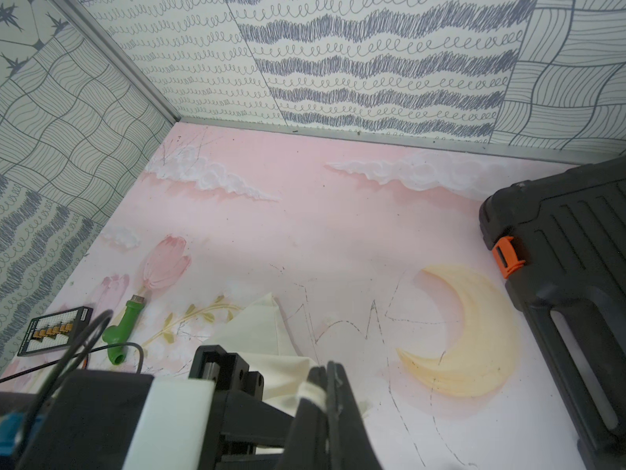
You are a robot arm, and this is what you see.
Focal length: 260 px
### What is the depth value of point (63, 288), in metres? Number only.
0.609

### What depth does the camera see point (412, 235) at, in metres? Number only.
0.398

### Say the depth of point (433, 351). I need it in metres. Number only.
0.330

